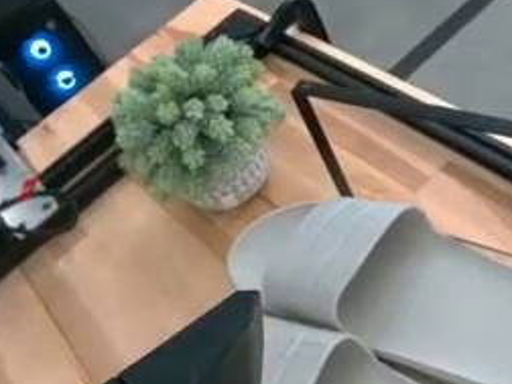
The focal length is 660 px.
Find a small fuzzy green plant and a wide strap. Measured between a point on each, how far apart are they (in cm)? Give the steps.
Small fuzzy green plant: pixel (196, 110), depth ≈ 52.7 cm
Wide strap: pixel (313, 269), depth ≈ 41.7 cm
Difference in the image plane ≈ 15.2 cm
Depth difference = 52.7 - 41.7 = 11.0 cm
Distance = √(difference in the image plane² + depth difference²) = √(15.2² + 11.0²) = 18.8 cm
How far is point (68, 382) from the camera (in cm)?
55.5
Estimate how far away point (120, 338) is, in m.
0.566
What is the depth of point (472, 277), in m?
0.437
